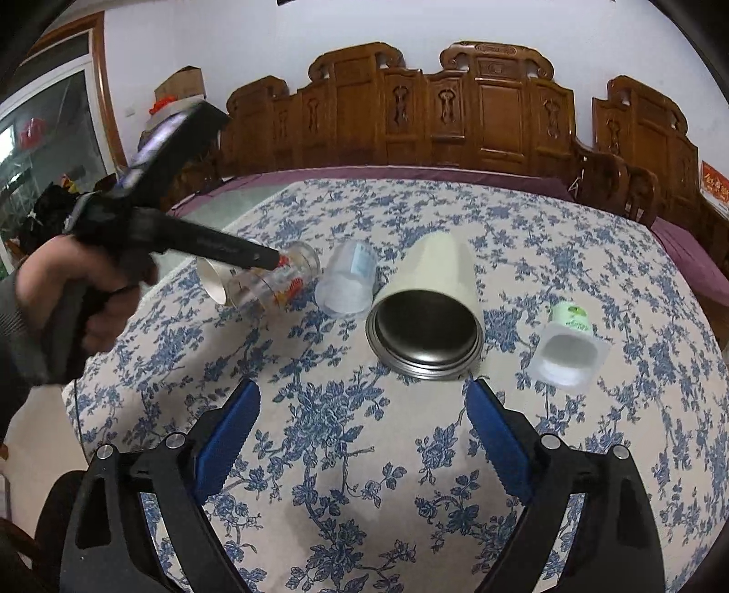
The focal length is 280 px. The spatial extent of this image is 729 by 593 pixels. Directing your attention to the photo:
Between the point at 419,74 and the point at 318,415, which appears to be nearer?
the point at 318,415

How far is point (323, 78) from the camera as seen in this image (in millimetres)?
1114

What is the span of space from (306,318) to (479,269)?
8.68 inches

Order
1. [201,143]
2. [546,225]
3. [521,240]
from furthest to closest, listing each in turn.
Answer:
1. [546,225]
2. [521,240]
3. [201,143]

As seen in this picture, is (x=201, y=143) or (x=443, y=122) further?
(x=443, y=122)

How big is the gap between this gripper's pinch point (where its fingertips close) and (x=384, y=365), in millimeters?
119

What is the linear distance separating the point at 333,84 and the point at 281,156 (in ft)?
1.752

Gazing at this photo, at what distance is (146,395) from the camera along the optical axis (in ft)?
0.793

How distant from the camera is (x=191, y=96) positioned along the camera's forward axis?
1304 mm

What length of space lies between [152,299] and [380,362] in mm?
418

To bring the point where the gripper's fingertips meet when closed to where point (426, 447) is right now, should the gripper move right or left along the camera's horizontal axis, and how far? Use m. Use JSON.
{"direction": "right", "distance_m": 0.046}

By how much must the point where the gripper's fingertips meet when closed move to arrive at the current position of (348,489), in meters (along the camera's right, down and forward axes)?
(-0.011, 0.091, 0.039)

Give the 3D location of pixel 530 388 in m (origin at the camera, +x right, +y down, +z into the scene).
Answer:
(0.144, 0.070, 0.204)

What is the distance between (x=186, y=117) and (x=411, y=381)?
260 millimetres

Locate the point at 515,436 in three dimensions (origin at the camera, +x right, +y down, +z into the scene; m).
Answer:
(0.050, 0.042, 0.076)

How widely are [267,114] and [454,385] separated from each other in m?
1.787

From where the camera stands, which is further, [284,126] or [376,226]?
[284,126]

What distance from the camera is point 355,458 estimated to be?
7.35 inches

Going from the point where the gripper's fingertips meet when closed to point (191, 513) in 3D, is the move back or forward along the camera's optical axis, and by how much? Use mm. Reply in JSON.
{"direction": "back", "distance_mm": 85}

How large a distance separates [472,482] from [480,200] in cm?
51.3

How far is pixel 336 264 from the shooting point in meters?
0.287

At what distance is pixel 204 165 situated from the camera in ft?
4.902

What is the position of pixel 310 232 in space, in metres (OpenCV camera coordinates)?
(-0.092, -0.132, 0.477)

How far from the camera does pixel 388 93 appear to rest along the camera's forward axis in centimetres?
105.0

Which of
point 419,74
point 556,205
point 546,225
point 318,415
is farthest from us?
point 419,74

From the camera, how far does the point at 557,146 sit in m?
0.842

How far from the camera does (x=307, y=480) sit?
176 mm
